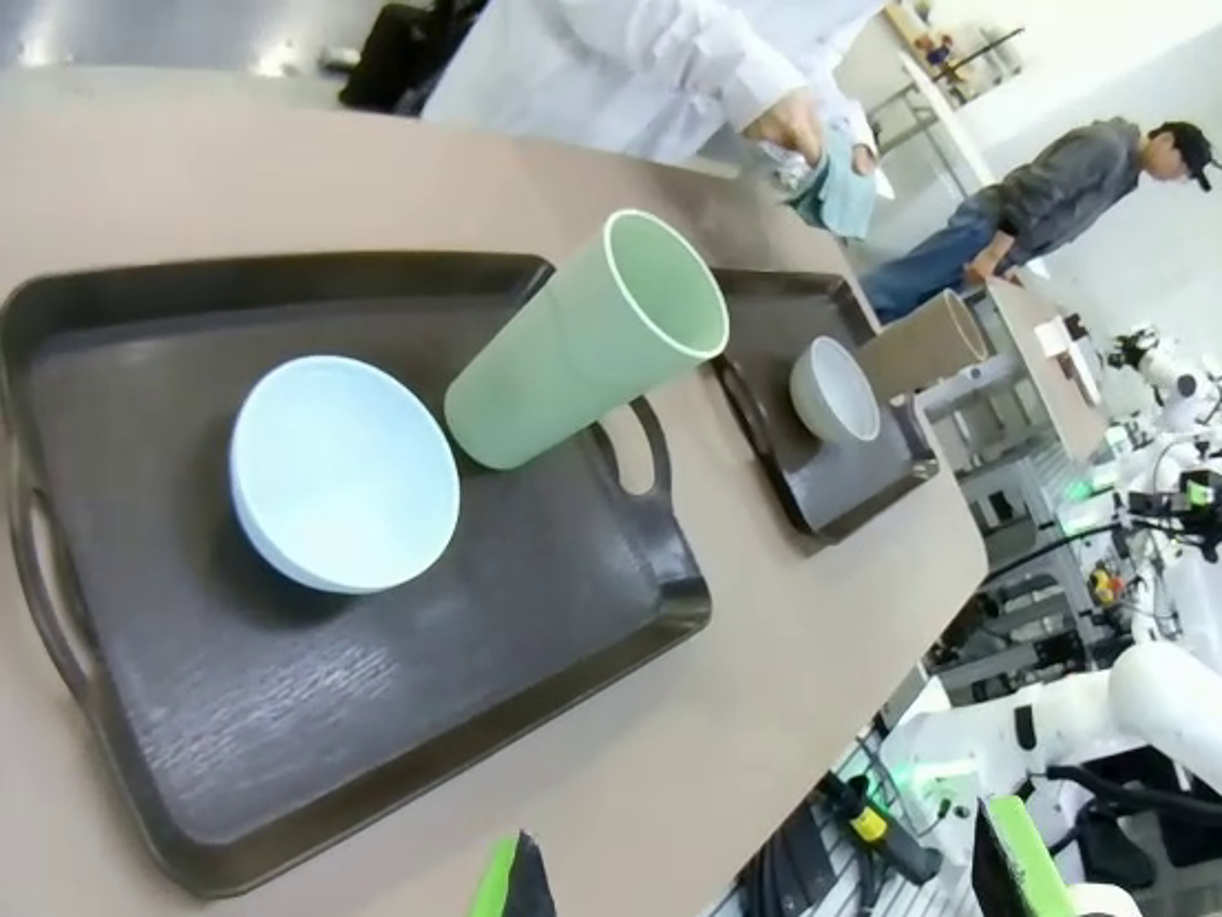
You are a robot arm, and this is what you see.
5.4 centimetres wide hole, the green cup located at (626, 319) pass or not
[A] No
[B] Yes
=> A
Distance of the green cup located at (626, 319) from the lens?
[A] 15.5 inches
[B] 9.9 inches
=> A
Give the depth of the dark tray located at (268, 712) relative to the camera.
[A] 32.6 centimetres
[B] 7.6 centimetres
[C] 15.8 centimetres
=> A
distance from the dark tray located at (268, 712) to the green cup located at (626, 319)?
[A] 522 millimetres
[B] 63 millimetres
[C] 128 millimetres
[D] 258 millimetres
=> D
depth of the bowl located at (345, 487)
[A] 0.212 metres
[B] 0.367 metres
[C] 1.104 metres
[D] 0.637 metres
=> B
